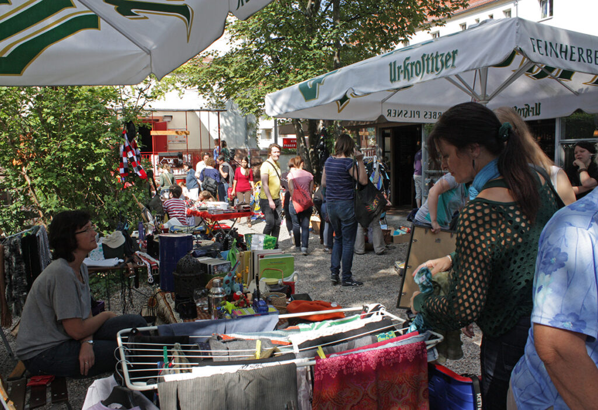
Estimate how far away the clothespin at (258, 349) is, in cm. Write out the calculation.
Edge pixels: (259, 339), (257, 359)
Physical size ≈ 10.2 cm
Size in pixels = √((259 − 257)² + (359 − 339)²) = 20 px
Focal length ≈ 450 px
Distance = focal length × physical size ÷ size in pixels = 450 × 10.2 ÷ 20 = 229.5 cm
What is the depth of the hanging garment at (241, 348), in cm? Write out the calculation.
Edge pixels: (210, 348), (274, 348)
Physical size ≈ 33.9 cm
Size in pixels = 274 − 210 = 64 px
Distance = focal length × physical size ÷ size in pixels = 450 × 33.9 ÷ 64 = 238.4 cm
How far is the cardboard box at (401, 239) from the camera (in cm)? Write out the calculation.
Edge pixels: (392, 239), (410, 238)
Physical size ≈ 34.1 cm
Size in pixels = √((410 − 392)² + (239 − 238)²) = 18 px
Distance = focal length × physical size ÷ size in pixels = 450 × 34.1 ÷ 18 = 852.5 cm
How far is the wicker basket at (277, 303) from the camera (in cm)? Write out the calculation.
Edge pixels: (279, 292), (279, 313)
Physical size ≈ 16.1 cm
Size in pixels = 313 − 292 = 21 px
Distance = focal length × physical size ÷ size in pixels = 450 × 16.1 ÷ 21 = 345.0 cm
